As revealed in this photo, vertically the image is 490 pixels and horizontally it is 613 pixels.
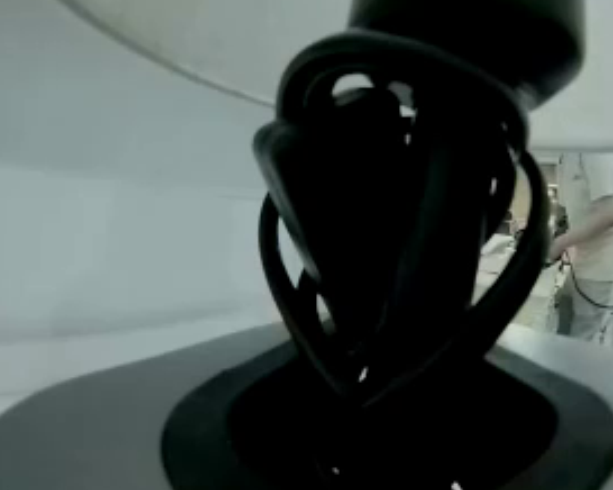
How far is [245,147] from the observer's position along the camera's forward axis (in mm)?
567

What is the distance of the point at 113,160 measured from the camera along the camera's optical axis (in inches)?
16.70

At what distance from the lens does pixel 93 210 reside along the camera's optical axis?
0.422 m

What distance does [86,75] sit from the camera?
36.6 centimetres

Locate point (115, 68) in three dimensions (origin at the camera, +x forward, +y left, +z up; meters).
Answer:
(0.388, 0.258, 0.210)

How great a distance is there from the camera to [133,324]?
0.493 m

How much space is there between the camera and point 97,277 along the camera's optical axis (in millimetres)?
445

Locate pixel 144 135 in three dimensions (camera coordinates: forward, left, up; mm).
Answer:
(445, 226, 138)

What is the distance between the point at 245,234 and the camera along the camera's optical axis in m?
0.610

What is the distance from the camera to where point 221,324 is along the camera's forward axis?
1.919 ft

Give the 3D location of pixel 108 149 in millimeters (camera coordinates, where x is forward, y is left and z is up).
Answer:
(416, 260, 110)

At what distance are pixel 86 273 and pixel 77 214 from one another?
0.247 ft

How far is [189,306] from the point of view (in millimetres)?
556

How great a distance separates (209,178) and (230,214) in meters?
0.072

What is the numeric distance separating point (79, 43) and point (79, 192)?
7.08 inches
